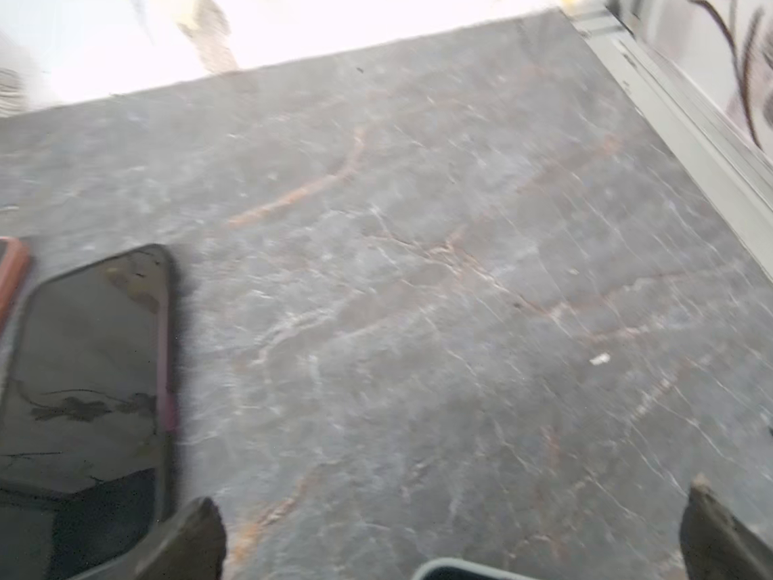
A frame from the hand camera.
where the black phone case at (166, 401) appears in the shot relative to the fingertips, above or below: above
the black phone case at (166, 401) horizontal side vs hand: left
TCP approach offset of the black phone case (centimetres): 9.0
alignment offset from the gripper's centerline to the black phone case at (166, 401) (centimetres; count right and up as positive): [-11.9, -5.1]
